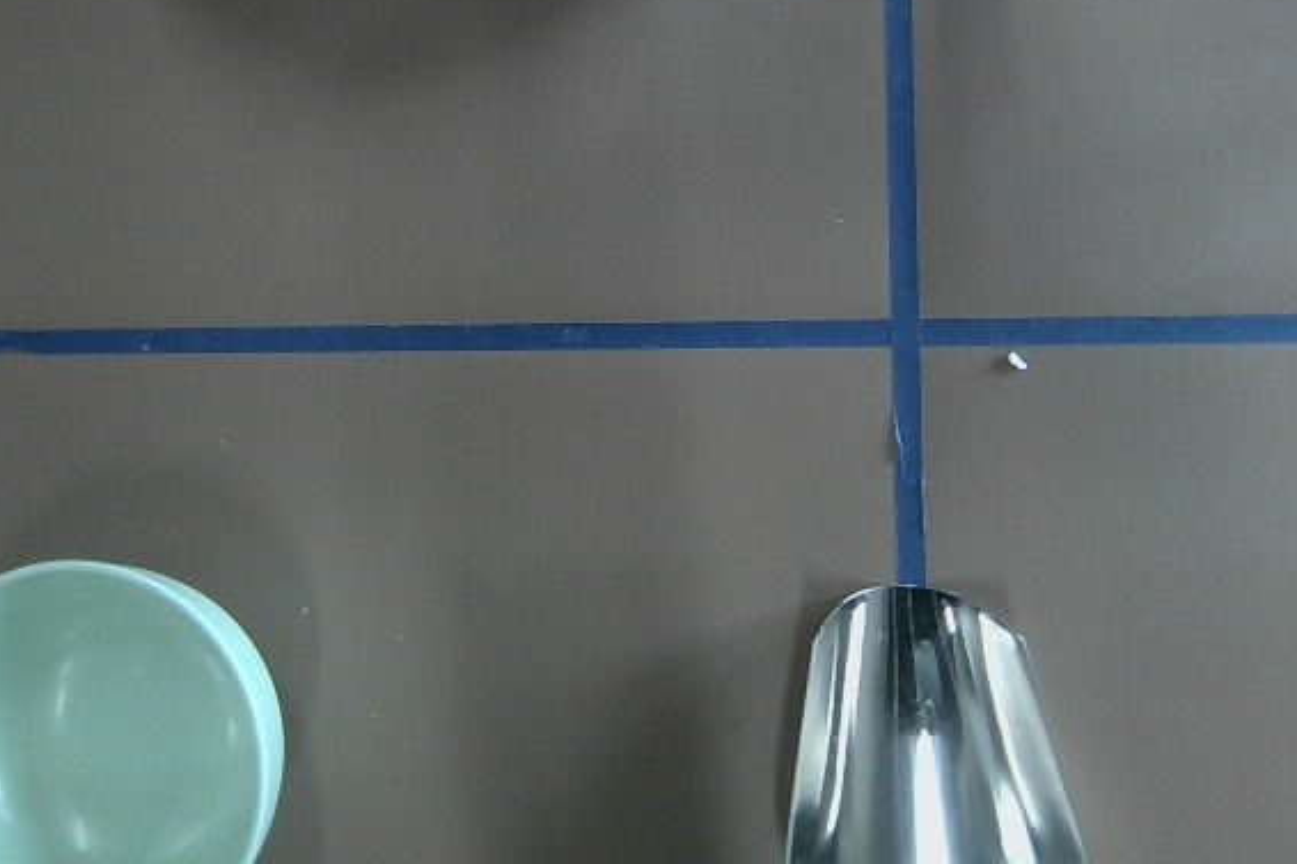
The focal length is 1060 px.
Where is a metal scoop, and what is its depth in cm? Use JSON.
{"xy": [924, 766], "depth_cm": 34.4}
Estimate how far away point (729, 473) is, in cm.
38.3
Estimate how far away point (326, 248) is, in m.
0.404
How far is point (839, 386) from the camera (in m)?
0.381
